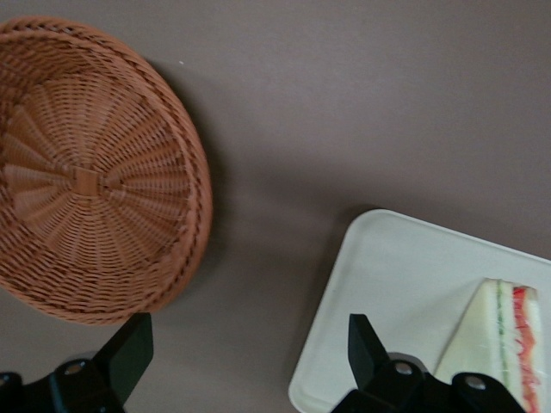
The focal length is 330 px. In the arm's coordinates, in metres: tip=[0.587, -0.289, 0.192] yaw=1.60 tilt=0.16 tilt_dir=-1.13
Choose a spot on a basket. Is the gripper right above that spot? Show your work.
Basket: pixel (106, 200)
Spot straight below the gripper: (292, 219)
Offset right in the picture: about -0.197 m
Offset up in the picture: about 0.021 m
Picture right, in the arm's axes = (cos(yaw), sin(yaw)) = (cos(1.60), sin(1.60)) = (-0.029, 1.000)
Picture up, in the arm's axes = (-sin(yaw), cos(yaw)) = (-1.000, -0.029)
Move = offset right * picture right + offset up * picture up = -0.197 * (-0.029, 1.000) + 0.021 * (-1.000, -0.029) = (-0.015, -0.198) m
New position = tip + move = (0.587, -0.289) + (-0.015, -0.198) = (0.572, -0.487) m
Distance to move = sqrt((-0.015)^2 + (-0.198)^2) = 0.199 m
Lined up (within 0.02 m)? 0.199 >= 0.02, so no
